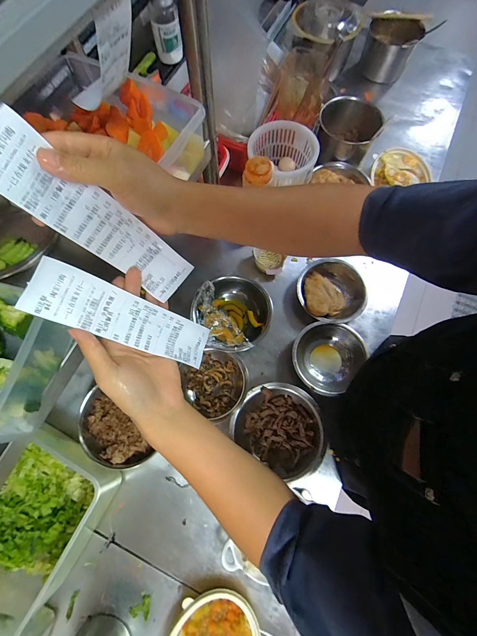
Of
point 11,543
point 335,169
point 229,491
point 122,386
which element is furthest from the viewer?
point 335,169

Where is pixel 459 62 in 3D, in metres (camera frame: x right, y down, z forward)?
(0.761, -0.881, 0.972)

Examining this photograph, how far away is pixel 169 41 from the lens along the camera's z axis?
2.376 ft

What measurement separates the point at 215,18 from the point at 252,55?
4.61 inches

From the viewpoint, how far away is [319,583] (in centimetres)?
25.7

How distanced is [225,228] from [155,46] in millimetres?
819

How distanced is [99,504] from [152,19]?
1.139m

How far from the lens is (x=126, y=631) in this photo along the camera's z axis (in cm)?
52.2

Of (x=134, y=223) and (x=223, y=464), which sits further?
(x=223, y=464)

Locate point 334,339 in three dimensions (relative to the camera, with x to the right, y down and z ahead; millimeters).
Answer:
(228, 52, 669)

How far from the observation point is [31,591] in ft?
1.797

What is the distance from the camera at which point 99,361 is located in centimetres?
26.9

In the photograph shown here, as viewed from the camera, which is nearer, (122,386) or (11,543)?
(122,386)

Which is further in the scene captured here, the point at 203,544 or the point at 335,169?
the point at 335,169

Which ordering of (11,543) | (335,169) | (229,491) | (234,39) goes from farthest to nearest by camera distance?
(335,169) → (234,39) → (11,543) → (229,491)

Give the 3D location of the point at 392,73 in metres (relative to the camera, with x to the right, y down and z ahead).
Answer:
(0.532, -0.843, 0.975)

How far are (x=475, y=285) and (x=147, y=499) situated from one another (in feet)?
2.227

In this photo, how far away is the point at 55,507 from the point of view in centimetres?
57.2

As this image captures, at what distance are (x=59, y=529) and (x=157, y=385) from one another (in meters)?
0.501

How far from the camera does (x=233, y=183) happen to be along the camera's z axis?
2.872 feet

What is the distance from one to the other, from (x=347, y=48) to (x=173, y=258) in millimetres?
1068

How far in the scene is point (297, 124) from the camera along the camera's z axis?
719 millimetres

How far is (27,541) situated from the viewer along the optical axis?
55.1cm
